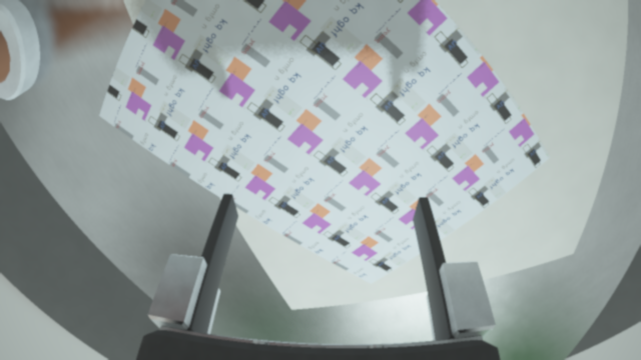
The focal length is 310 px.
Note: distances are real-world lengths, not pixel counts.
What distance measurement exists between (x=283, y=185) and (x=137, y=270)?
0.789ft

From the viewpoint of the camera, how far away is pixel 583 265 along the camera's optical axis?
296 millimetres

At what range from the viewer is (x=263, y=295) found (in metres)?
0.334

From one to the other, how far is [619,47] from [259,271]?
38.2 centimetres

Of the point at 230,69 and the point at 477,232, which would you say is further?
the point at 477,232

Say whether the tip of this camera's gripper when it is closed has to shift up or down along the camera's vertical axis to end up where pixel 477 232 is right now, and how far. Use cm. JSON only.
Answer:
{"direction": "down", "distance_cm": 3.5}

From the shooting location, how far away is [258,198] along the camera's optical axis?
0.245 metres

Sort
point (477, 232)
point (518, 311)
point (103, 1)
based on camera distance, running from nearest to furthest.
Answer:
1. point (103, 1)
2. point (477, 232)
3. point (518, 311)

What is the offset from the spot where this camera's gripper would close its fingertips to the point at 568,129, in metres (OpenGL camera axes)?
(0.193, 0.053, -0.037)

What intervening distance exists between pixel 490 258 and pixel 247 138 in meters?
0.259

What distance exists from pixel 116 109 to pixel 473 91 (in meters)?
0.256

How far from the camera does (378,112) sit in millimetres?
196

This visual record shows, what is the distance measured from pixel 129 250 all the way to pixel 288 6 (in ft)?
0.999

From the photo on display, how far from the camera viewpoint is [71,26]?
0.158 meters

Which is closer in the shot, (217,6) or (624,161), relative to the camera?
(217,6)

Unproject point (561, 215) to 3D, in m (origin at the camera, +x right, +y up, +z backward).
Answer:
(0.237, -0.035, -0.244)

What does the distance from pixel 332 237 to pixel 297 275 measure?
0.068 meters

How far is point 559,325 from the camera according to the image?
1.320 feet

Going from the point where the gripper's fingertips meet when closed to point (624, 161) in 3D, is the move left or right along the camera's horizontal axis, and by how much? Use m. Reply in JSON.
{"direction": "right", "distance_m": 0.292}

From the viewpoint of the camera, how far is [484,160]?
0.213 metres

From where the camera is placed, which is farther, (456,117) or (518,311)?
(518,311)

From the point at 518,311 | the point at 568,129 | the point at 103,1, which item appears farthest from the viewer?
the point at 518,311

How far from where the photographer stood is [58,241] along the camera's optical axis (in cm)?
162.6

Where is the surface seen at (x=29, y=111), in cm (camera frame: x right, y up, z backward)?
(-27.3, 6.4, -19.9)

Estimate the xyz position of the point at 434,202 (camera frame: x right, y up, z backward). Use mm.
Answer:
(91, -18, -239)

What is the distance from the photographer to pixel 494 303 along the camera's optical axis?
13.30 inches

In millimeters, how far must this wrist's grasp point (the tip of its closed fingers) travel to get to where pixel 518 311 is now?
385
